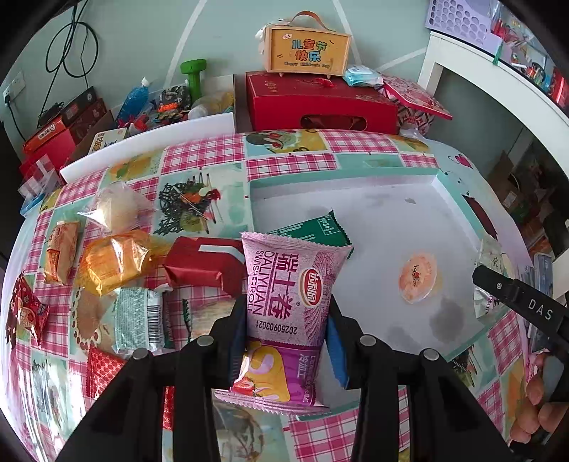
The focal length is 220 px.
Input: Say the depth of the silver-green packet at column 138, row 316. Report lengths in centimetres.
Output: The camera is 15.0 cm from the silver-green packet at column 138, row 316.
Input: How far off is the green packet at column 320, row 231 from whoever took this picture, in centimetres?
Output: 19.8 cm.
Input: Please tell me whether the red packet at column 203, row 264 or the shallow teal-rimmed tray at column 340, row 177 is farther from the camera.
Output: The shallow teal-rimmed tray is further.
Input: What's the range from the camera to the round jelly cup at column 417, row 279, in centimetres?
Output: Looks like 17.3 cm.
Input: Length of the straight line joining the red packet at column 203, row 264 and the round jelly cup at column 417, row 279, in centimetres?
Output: About 19.2 cm.
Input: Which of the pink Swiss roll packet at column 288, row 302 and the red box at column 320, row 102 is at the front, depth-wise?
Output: The closer one is the pink Swiss roll packet.
